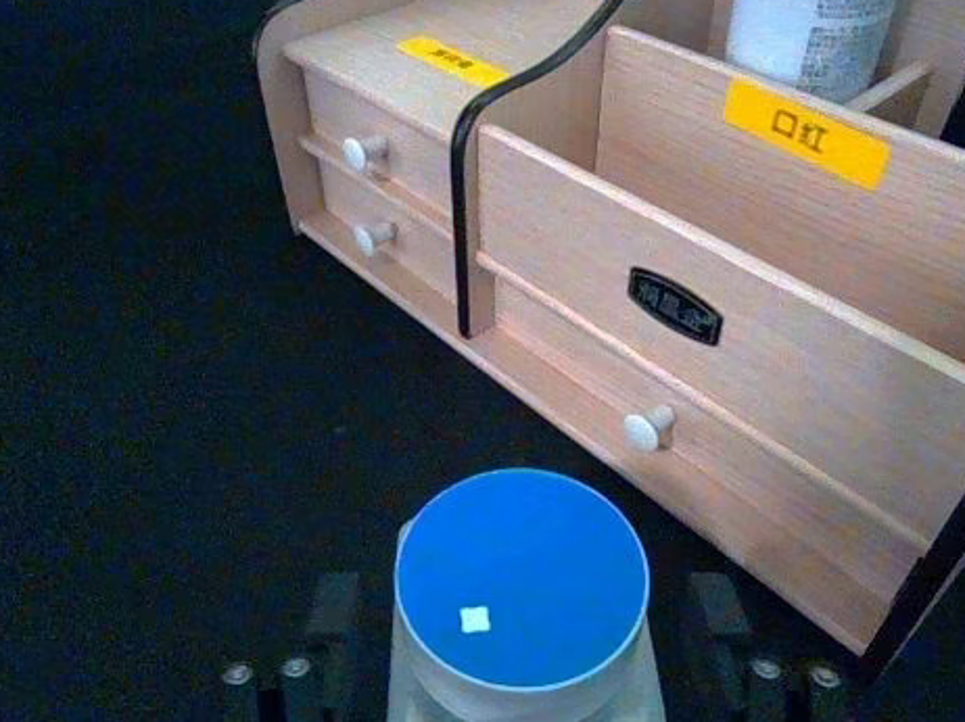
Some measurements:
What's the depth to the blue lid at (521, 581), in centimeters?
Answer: Approximately 17.2cm.
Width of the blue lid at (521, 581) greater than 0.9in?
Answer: Yes.
